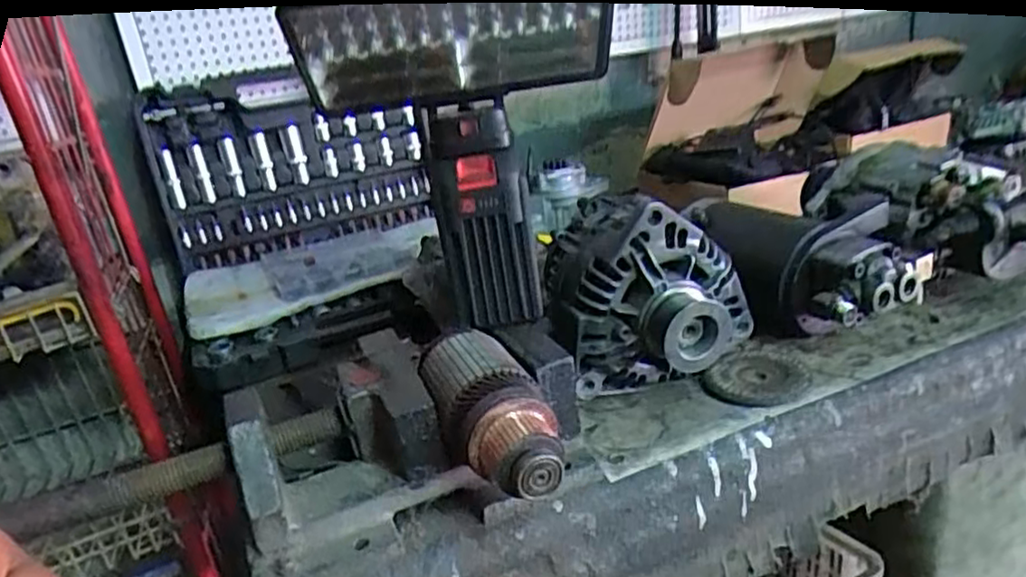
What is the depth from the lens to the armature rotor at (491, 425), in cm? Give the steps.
Opposite edges: (469, 329), (530, 500)
Physical size across the line of sight ≈ 12.7 cm
Size in pixels = √((530 − 469)² + (500 − 329)²) = 182 px
Focal length ≈ 690 px
Distance = focal length × physical size / size in pixels = 690 × 12.7 / 182 = 48.1 cm
